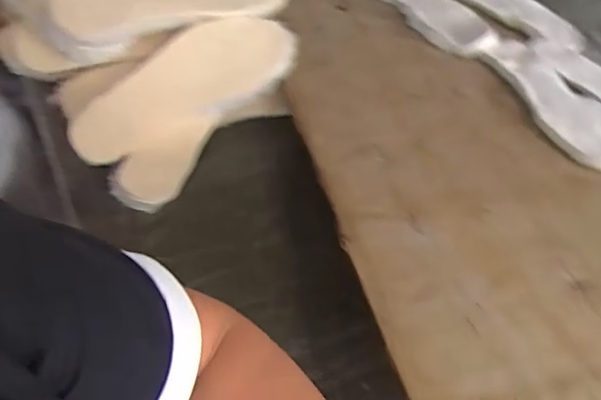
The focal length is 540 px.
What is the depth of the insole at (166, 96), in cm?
64.1
